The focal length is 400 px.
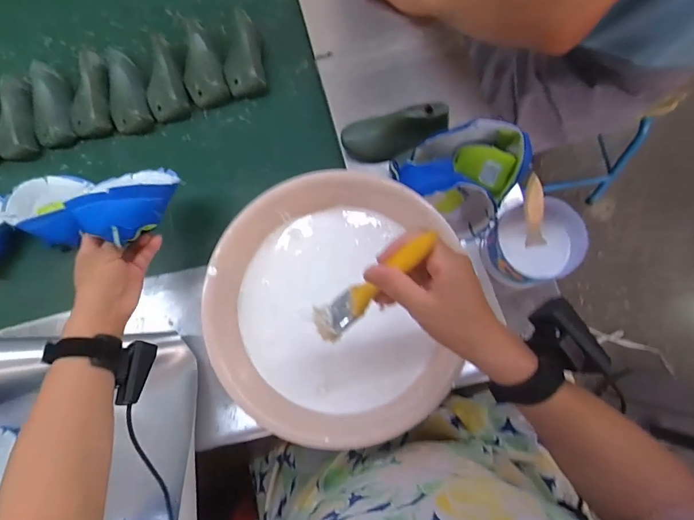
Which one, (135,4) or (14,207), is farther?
(135,4)

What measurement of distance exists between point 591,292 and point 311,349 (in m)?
1.113

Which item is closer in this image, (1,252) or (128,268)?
(128,268)

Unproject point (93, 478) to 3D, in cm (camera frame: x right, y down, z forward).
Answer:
(-22.6, 19.5, 35.7)

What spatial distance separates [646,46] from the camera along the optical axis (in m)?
0.606

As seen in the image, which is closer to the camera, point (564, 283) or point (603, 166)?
point (603, 166)

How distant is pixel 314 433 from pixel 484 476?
18.0cm

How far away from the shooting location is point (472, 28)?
2.015ft

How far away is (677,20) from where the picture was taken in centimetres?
56.4

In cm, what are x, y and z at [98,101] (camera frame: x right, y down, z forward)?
(-42.1, -26.9, 67.9)

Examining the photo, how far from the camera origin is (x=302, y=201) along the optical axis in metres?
0.515

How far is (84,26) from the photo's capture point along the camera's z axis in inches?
29.22

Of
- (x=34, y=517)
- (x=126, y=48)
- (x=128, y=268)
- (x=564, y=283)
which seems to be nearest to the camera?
(x=34, y=517)

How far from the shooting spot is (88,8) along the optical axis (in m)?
0.753

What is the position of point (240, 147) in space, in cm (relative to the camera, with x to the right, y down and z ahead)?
(-17.8, -18.7, 66.7)

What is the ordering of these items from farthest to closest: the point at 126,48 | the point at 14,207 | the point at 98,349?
the point at 126,48
the point at 14,207
the point at 98,349

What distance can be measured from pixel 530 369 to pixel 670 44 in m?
0.581

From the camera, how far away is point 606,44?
62.8cm

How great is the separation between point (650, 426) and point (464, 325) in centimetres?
121.7

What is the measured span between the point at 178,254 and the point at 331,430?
0.379 m

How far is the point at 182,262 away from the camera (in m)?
0.638

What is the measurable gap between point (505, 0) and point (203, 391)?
67.5 centimetres

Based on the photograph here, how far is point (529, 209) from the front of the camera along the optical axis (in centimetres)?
49.6
